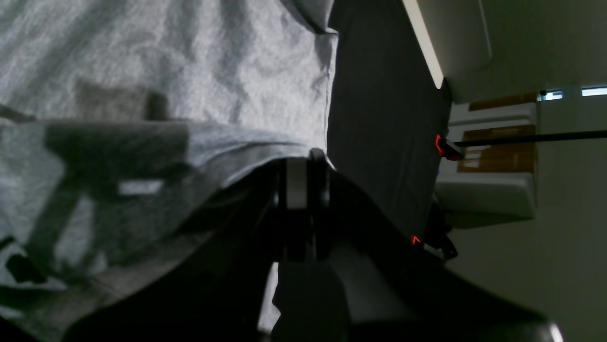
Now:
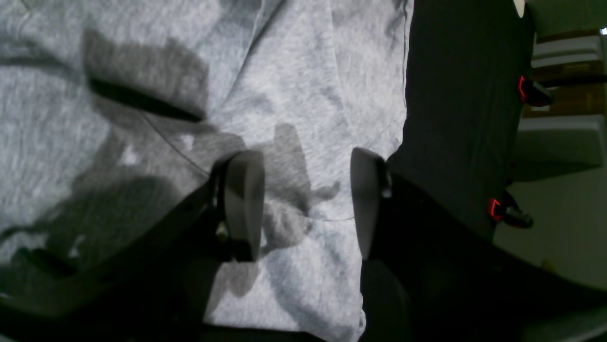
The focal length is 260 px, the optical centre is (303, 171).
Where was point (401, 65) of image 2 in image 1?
[324, 113]
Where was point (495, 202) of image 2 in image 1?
[415, 238]
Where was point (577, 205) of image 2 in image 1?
[507, 253]
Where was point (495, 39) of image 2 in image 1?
[414, 102]
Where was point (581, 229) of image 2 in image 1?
[511, 276]
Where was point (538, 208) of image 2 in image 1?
[475, 255]
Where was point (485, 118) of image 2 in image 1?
[406, 165]
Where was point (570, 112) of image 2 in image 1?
[497, 170]
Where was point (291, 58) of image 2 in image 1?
[221, 97]
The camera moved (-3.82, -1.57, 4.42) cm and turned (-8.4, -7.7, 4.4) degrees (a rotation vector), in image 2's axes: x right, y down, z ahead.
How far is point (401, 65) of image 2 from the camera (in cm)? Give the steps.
Same point in image 1: (324, 113)
Lens distortion: small
With the camera's turn undone = (324, 113) rotated by (8.4, 7.7, -4.4) degrees = (355, 67)
Disparity in x = 355 − 401 = -46 px
Pixels from centre = 355 − 303 = 52 px
Depth = (focal length × move right − pixels from centre × move ahead) ÷ disparity = (260 × (-3.82) − 52 × 4.42) ÷ (-46) = (-993.2 − 229.84) ÷ (-46) = -1223.04 ÷ (-46) = 26.6 cm
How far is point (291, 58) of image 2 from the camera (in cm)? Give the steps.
Same point in image 1: (221, 97)
Lens distortion: small
With the camera's turn undone = (221, 97) rotated by (8.4, 7.7, -4.4) degrees = (248, 63)
Disparity in x = 248 − 291 = -43 px
Pixels from centre = 248 − 303 = -55 px
Depth = (focal length × move right − pixels from centre × move ahead) ÷ disparity = (260 × (-3.82) − (-55) × 4.42) ÷ (-43) = (-993.2 − (-243.1)) ÷ (-43) = -750.1 ÷ (-43) = 17.4 cm
